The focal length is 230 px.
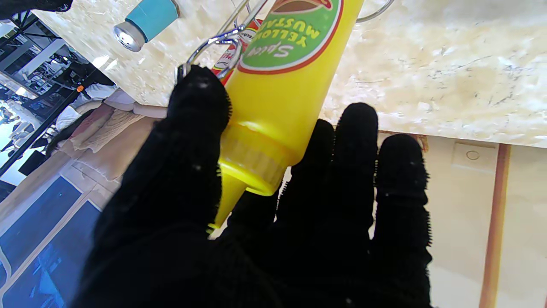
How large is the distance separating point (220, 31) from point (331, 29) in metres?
0.233

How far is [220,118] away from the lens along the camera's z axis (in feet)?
0.274

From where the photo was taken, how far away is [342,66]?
28.7 centimetres

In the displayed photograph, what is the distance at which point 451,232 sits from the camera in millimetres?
263

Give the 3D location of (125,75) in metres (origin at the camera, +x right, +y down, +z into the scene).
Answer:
(-0.403, -0.226, 0.641)

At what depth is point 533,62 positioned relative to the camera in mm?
192

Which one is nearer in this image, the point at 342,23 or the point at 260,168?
the point at 260,168

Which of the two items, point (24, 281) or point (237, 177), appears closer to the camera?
point (237, 177)

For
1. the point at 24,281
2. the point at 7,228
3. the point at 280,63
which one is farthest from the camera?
the point at 7,228

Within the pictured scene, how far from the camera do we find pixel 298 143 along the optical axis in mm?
107

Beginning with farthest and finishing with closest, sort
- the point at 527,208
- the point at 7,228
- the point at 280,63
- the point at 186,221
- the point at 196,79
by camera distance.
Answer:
the point at 7,228, the point at 527,208, the point at 280,63, the point at 196,79, the point at 186,221

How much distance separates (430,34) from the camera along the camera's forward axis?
0.697 ft

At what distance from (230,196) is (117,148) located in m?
0.660

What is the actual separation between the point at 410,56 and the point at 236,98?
22.0 centimetres

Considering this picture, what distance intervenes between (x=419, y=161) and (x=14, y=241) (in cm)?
81.1

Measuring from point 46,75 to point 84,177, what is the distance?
7.770 ft

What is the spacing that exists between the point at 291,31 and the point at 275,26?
0.011 metres

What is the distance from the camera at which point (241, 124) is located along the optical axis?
3.95 inches

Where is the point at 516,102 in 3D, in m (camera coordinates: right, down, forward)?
(0.241, -0.055, 0.225)

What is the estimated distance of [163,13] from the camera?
318mm

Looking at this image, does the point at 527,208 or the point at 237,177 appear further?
the point at 527,208

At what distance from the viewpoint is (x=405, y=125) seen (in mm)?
321

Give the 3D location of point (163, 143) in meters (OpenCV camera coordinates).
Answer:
(-0.031, -0.004, 0.068)
